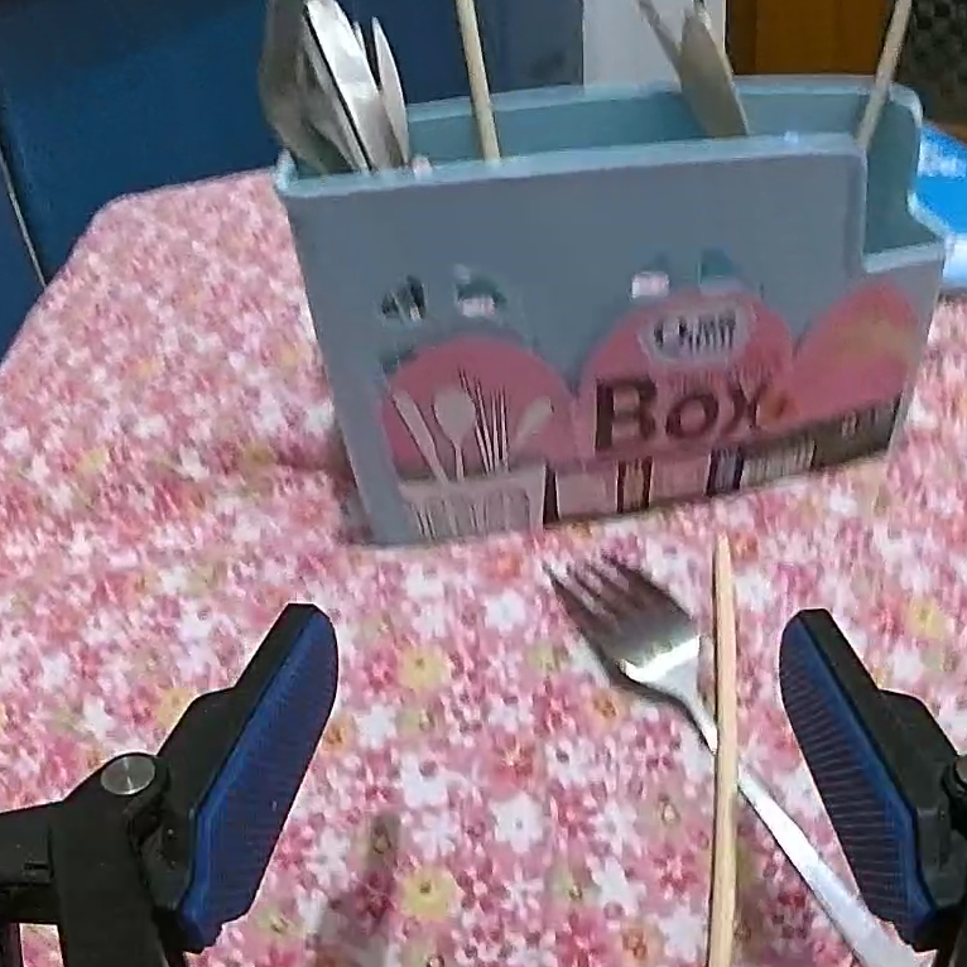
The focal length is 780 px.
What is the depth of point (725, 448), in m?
0.225
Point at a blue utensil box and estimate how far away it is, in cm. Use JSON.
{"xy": [630, 314], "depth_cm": 19.0}
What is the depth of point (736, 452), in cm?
22.7
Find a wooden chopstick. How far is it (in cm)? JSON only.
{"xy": [721, 566], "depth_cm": 21.1}
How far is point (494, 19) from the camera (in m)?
1.076
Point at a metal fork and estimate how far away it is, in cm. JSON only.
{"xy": [636, 628], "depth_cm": 19.0}
